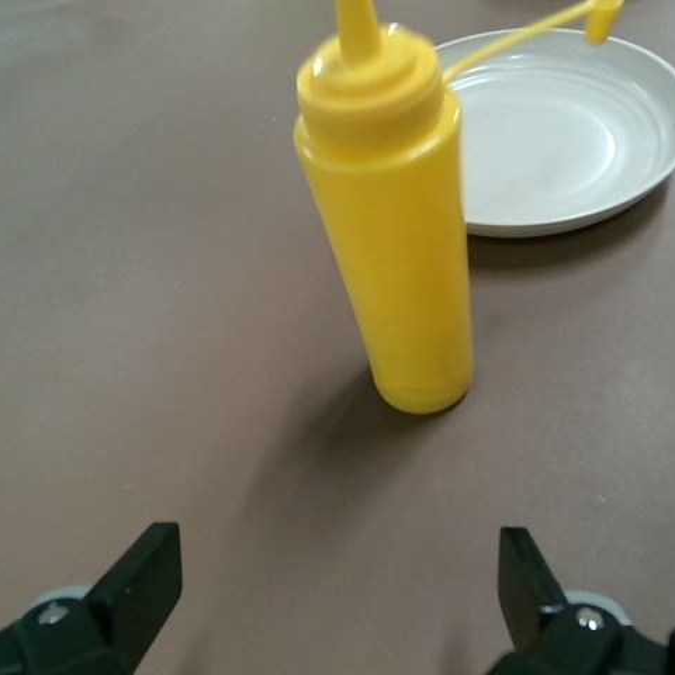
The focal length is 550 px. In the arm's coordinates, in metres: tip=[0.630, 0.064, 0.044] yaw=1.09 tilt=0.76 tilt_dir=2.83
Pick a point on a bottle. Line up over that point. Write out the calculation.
Bottle: pixel (378, 127)
Going straight down, the gripper lands at: (372, 574)
Error right in the image ≈ 0.027 m
Error up in the image ≈ 0.072 m
Image right, in the arm's axes = (cos(yaw), sin(yaw)) = (cos(1.09), sin(1.09)) = (0.462, 0.887)
Image up, in the arm's axes = (-sin(yaw), cos(yaw)) = (-0.887, 0.462)
Move = error right × image right + error up × image up = 0.027 × (0.462, 0.887) + 0.072 × (-0.887, 0.462) = (-0.051, 0.057) m
Target = tip + move = (0.630, 0.064) + (-0.051, 0.057) = (0.579, 0.121) m
Length of the move = √((-0.051)² + 0.057²) = 0.076 m
Already lined up (within 0.02 m)? 0.076 ≥ 0.02, so no
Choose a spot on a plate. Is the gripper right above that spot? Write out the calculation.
Plate: pixel (578, 127)
Going straight down, the gripper lands at: (372, 574)
Error right in the image ≈ 0.133 m
Error up in the image ≈ 0.253 m
Image right, in the arm's axes = (cos(yaw), sin(yaw)) = (cos(1.09), sin(1.09)) = (0.462, 0.887)
Image up, in the arm's axes = (-sin(yaw), cos(yaw)) = (-0.887, 0.462)
Move = error right × image right + error up × image up = 0.133 × (0.462, 0.887) + 0.253 × (-0.887, 0.462) = (-0.163, 0.235) m
Target = tip + move = (0.630, 0.064) + (-0.163, 0.235) = (0.467, 0.299) m
Length of the move = √((-0.163)² + 0.235²) = 0.286 m
Lined up (within 0.02 m)? 0.286 ≥ 0.02, so no
